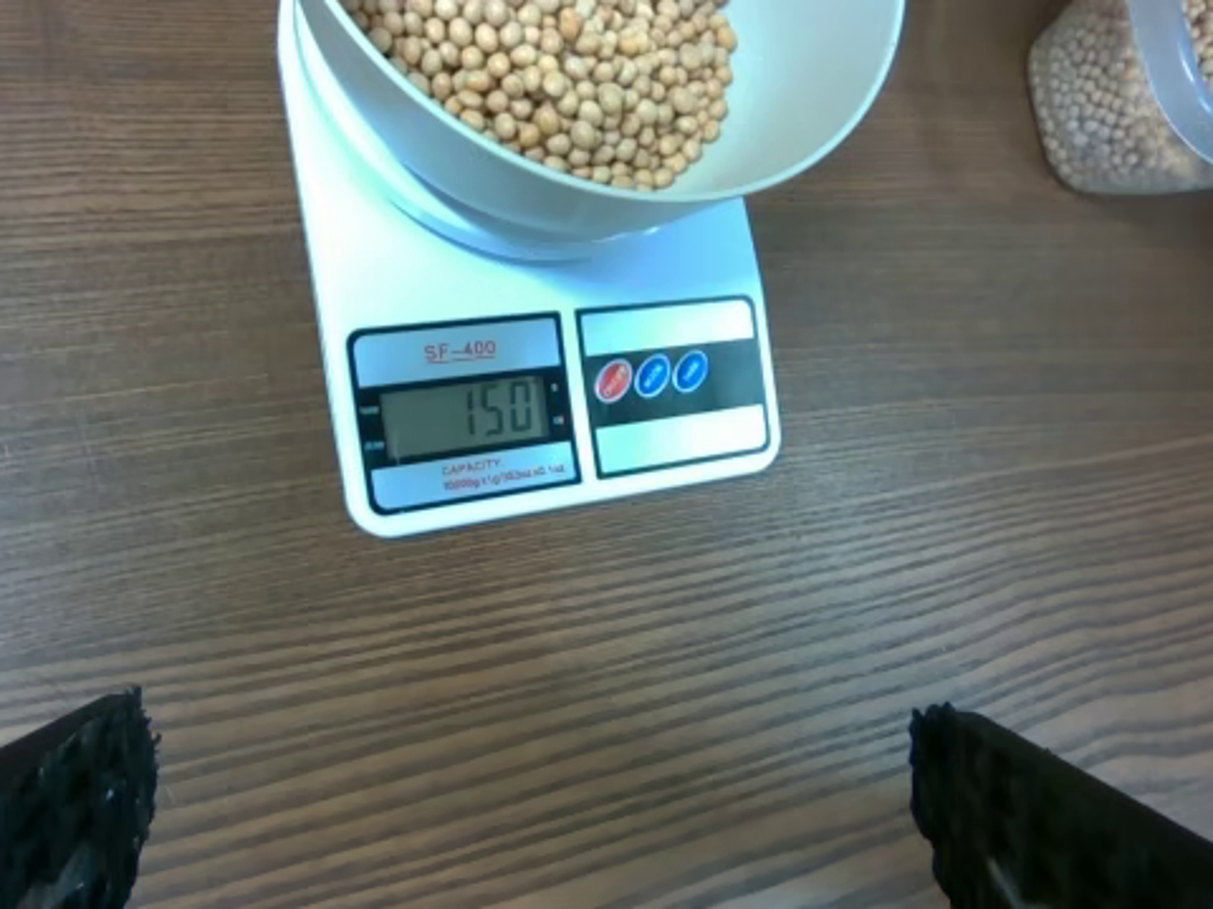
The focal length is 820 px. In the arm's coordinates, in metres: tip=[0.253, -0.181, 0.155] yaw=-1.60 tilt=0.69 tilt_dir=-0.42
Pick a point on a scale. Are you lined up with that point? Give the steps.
Scale: pixel (554, 377)
Where the gripper would land if it went straight down: (385, 652)
Offset right in the picture ≈ 0.047 m
Offset up in the picture ≈ 0.087 m
Picture right, in the arm's axes = (cos(yaw), sin(yaw)) = (cos(-1.60), sin(-1.60)) = (-0.029, -1.000)
Picture up, in the arm's axes = (-sin(yaw), cos(yaw)) = (1.000, -0.029)
Move = offset right * picture right + offset up * picture up = 0.047 * (-0.029, -1.000) + 0.087 * (1.000, -0.029) = (0.086, -0.050) m
Goal = tip + move = (0.253, -0.181) + (0.086, -0.050) = (0.339, -0.231) m
Length of the move = sqrt(0.086^2 + (-0.050)^2) = 0.099 m
Lined up (within 0.02 m)? 0.099 >= 0.02, so no
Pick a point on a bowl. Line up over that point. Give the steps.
Bowl: pixel (817, 46)
Where the gripper would land if it went straight down: (385, 652)
Offset right in the picture ≈ 0.108 m
Offset up in the picture ≈ 0.178 m
Picture right, in the arm's axes = (cos(yaw), sin(yaw)) = (cos(-1.60), sin(-1.60)) = (-0.029, -1.000)
Picture up, in the arm's axes = (-sin(yaw), cos(yaw)) = (1.000, -0.029)
Move = offset right * picture right + offset up * picture up = 0.108 * (-0.029, -1.000) + 0.178 * (1.000, -0.029) = (0.175, -0.113) m
Goal = tip + move = (0.253, -0.181) + (0.175, -0.113) = (0.428, -0.294) m
Length of the move = sqrt(0.175^2 + (-0.113)^2) = 0.208 m
Lined up before moving (within 0.02 m)? 0.208 >= 0.02, so no
